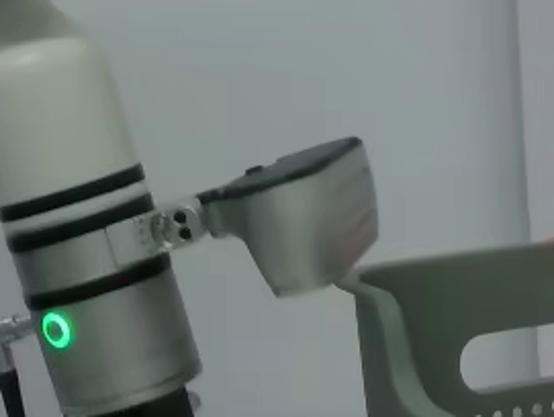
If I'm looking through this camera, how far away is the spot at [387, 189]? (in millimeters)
The spot at [387, 189] has a depth from the camera of 932 millimeters.
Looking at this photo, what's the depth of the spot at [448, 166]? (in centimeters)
The spot at [448, 166] has a depth from the camera of 94 centimeters.
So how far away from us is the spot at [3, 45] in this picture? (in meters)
The camera sees the spot at [3, 45] at a depth of 0.48 meters.
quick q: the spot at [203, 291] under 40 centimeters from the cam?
nope
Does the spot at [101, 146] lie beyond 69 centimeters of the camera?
nope
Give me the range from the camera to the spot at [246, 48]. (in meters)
Measured from the camera, the spot at [246, 48] is 0.89 meters away.
